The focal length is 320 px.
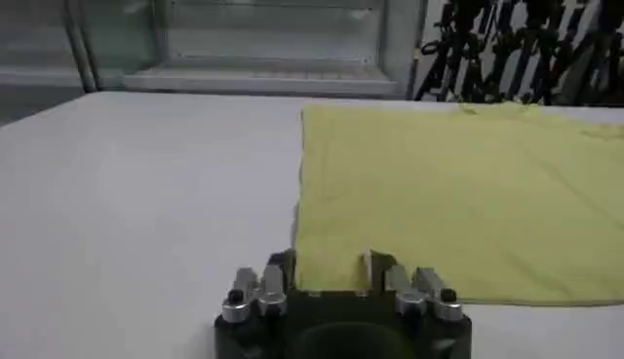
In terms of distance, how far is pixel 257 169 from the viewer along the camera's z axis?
1.068 feet

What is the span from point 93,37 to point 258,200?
98.5 centimetres

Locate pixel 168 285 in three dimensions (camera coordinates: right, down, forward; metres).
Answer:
(-0.088, 0.062, 0.194)

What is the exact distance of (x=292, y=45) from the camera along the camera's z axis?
136.4 centimetres

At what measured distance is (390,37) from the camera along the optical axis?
1.129m

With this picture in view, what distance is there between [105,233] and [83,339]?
0.289 ft

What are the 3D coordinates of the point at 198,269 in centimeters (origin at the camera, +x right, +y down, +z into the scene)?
(-7.4, 5.5, 20.7)

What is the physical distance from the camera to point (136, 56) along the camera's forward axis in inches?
45.11

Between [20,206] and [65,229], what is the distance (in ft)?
0.191

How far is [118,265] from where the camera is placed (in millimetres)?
206

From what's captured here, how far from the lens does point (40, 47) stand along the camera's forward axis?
1005mm

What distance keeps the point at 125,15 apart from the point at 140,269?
1208 millimetres

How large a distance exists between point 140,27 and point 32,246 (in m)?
1.238

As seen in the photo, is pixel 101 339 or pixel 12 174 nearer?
pixel 101 339

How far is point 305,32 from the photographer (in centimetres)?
134.2

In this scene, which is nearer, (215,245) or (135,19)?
(215,245)

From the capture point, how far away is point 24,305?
0.178 metres

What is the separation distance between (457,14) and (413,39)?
0.332 metres

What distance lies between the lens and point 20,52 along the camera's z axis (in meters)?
1.004

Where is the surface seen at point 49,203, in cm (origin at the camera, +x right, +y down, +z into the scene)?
(-21.5, 1.6, 26.0)

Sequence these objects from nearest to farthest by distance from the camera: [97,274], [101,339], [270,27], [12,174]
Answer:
1. [101,339]
2. [97,274]
3. [12,174]
4. [270,27]

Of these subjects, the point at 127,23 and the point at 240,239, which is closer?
the point at 240,239

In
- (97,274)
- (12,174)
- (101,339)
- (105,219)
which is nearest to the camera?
(101,339)
